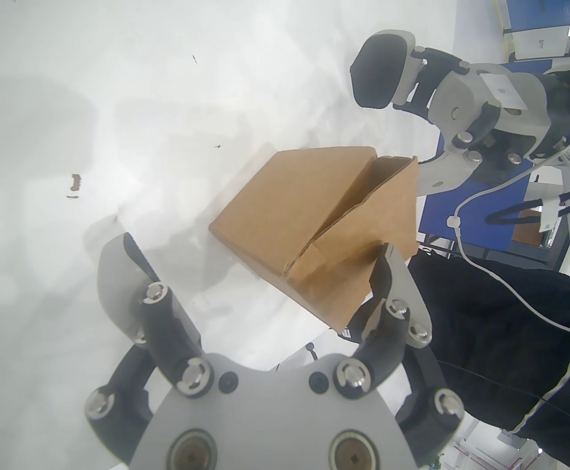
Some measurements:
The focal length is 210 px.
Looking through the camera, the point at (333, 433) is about 4.7 cm away.
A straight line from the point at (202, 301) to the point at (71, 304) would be 7.5 cm long.
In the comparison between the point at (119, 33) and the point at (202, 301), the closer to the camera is the point at (119, 33).
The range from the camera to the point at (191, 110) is 11.9 cm.
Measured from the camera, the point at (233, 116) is 13.5 cm away.
